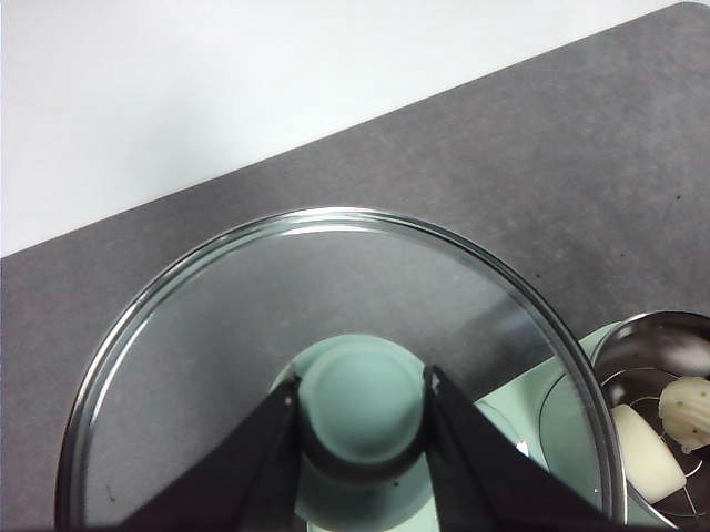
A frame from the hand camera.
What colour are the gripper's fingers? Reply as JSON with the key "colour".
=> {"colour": "black"}
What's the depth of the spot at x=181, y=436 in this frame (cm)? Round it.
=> 43 cm
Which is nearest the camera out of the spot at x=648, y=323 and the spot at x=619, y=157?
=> The spot at x=648, y=323
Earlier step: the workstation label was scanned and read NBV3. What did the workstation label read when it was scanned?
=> The workstation label read NBV3.
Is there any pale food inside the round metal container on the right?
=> Yes, there are pale pieces of food in the container.
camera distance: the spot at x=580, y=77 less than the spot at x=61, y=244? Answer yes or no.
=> No
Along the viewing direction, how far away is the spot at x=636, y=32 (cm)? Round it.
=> 78 cm
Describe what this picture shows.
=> A gripper holds a clear round lid by its pale green knob above a dark grey surface, with a metal container of pale food pieces at the right edge.
